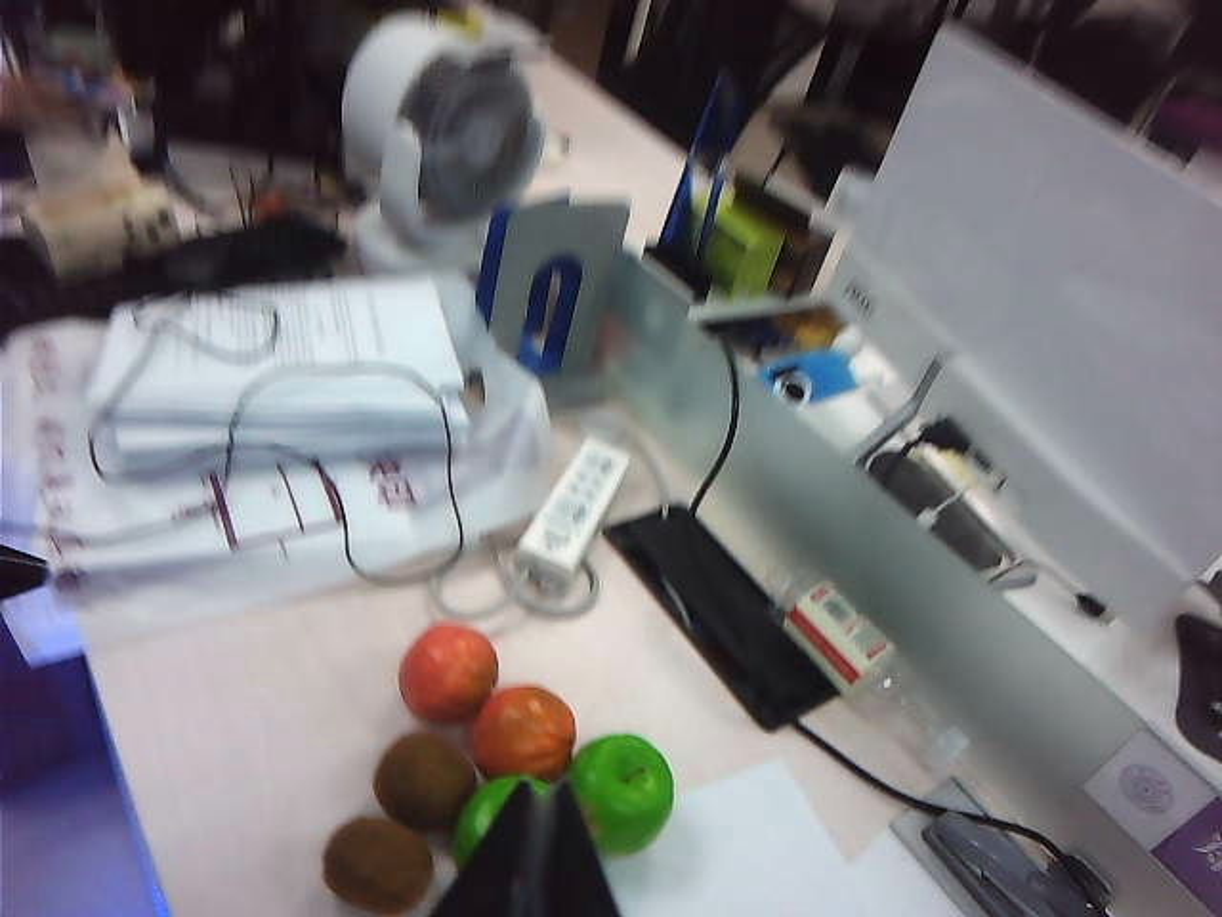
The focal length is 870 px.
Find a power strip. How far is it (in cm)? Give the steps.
Location: (554, 545)
Endpoints: (547, 498), (600, 525)
Span in pixels = sqrt((600 - 547)^2 + (525 - 498)^2) = 59 px
Real span ≈ 5.8 cm
Depth = focal length * real span / span in pixels = 870 * 5.8 / 59 = 85.5 cm
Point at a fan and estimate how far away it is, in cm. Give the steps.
Location: (443, 132)
Endpoints: (345, 145), (543, 138)
Span in pixels = sqrt((543 - 345)^2 + (145 - 138)^2) = 198 px
Real span ≈ 24.6 cm
Depth = focal length * real span / span in pixels = 870 * 24.6 / 198 = 108.1 cm
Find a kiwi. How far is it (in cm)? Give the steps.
Location: (426, 774)
Endpoints: (382, 756), (462, 804)
Span in pixels = sqrt((462 - 382)^2 + (804 - 756)^2) = 93 px
Real span ≈ 6.6 cm
Depth = focal length * real span / span in pixels = 870 * 6.6 / 93 = 61.7 cm
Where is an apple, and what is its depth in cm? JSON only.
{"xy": [621, 778], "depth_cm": 61.1}
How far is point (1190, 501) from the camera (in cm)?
70.1
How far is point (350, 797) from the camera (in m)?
0.625
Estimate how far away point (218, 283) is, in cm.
95.7
